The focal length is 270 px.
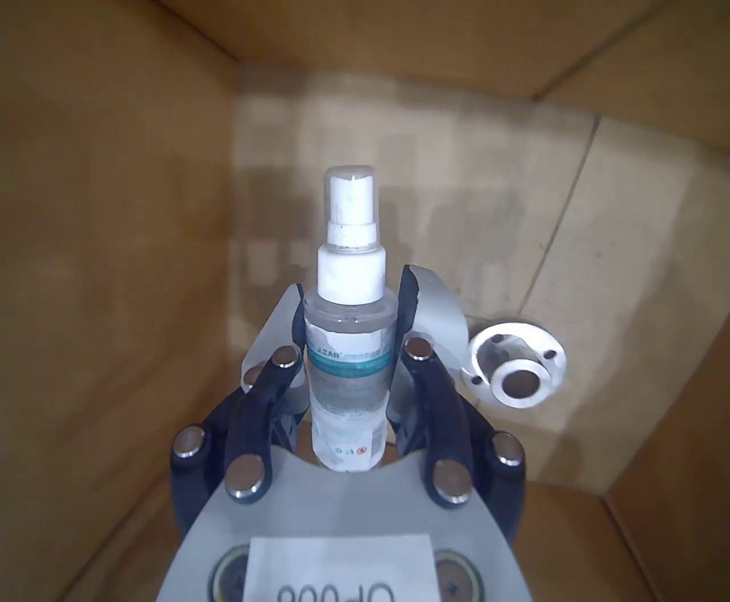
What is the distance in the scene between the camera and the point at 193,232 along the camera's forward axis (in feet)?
0.447

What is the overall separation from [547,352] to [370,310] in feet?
0.372

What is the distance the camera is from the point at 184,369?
15.1 centimetres

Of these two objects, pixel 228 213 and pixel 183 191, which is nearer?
pixel 183 191

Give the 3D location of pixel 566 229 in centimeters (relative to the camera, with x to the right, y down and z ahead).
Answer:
(10.7, -3.0, 13.1)

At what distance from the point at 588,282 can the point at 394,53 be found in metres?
0.143

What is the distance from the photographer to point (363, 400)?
109 mm

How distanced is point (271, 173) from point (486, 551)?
16.9 centimetres

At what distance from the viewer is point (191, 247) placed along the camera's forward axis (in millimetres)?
137

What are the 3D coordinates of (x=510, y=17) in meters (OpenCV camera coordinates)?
(0.044, -0.075, 0.068)

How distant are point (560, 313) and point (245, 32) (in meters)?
0.201

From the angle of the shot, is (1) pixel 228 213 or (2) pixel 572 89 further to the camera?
(1) pixel 228 213

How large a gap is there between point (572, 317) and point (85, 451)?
0.235 metres

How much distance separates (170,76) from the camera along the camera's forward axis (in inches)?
4.03

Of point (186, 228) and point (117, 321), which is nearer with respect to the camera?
point (117, 321)

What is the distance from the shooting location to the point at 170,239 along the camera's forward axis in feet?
0.405

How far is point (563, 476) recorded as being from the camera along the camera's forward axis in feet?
0.581

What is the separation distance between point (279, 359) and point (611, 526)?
0.817ft

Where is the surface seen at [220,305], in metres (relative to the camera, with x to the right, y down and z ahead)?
(-0.084, 0.010, 0.173)

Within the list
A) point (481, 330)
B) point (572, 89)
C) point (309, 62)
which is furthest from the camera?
point (481, 330)

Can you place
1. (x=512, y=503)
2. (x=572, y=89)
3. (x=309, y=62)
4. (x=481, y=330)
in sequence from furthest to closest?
(x=481, y=330) > (x=309, y=62) > (x=572, y=89) > (x=512, y=503)

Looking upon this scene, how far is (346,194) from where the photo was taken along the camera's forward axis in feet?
0.296

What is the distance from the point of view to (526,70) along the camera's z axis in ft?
0.302
